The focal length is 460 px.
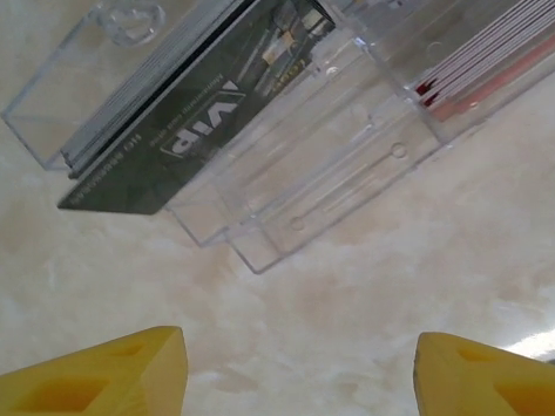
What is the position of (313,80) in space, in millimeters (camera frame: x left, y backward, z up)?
(-17, -210, 59)

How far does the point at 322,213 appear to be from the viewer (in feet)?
0.739

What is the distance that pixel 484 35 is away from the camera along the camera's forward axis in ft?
0.446

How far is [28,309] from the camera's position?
12.14 inches

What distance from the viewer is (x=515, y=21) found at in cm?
13.2

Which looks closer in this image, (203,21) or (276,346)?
(203,21)

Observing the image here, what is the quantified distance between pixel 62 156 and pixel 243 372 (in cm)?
16.5

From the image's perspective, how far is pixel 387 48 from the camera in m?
0.195

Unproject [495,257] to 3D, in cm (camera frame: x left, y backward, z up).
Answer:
(-9.8, -20.3, -2.2)

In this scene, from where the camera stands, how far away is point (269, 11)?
0.117 metres

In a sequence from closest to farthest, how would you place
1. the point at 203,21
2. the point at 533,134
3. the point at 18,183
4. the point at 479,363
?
the point at 479,363
the point at 203,21
the point at 533,134
the point at 18,183

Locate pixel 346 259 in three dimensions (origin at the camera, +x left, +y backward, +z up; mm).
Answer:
(-34, -227, -25)

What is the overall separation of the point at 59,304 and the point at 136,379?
0.257 meters

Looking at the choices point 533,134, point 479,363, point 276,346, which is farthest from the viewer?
point 276,346

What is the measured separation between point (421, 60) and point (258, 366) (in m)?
0.180

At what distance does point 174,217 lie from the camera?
25.3cm

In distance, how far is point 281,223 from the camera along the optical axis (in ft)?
0.766

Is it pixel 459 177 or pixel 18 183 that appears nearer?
pixel 459 177

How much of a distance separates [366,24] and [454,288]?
132 mm

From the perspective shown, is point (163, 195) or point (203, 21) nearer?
point (203, 21)

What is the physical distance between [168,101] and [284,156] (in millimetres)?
104

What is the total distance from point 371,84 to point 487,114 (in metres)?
0.051

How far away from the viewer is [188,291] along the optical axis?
0.862 ft
